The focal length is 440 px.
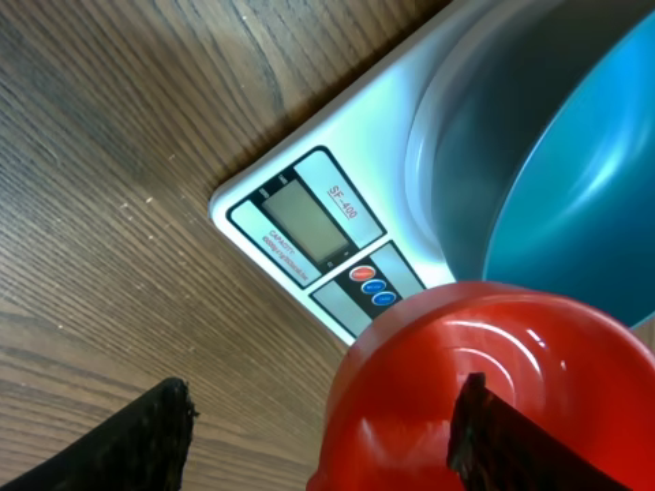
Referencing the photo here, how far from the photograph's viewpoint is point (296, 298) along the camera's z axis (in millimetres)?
246

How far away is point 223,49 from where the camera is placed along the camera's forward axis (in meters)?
0.177

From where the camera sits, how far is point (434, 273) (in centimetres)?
26.7

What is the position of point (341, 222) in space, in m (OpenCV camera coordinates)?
(0.007, -0.011, 0.222)

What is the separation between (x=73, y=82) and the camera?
0.537 feet

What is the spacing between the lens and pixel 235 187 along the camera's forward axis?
0.639ft

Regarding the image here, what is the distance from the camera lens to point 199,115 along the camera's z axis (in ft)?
0.615

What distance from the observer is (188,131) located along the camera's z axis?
0.189m

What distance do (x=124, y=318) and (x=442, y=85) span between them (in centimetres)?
18.9

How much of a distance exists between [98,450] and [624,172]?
0.268 metres

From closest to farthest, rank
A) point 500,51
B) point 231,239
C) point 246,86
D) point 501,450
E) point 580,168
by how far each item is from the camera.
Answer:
point 501,450 < point 500,51 < point 246,86 < point 231,239 < point 580,168

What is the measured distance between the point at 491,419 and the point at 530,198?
0.605 ft

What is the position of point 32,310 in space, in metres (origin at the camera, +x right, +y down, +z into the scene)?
(-0.138, 0.030, 0.205)

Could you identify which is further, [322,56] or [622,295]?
[622,295]

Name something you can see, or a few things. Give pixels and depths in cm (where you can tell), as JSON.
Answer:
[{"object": "bowl", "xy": [629, 177], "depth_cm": 23.6}, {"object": "scoop", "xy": [506, 396]}]

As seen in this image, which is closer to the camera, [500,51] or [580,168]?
[500,51]

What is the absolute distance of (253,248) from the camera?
216 mm

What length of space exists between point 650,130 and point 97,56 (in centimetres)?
25.7
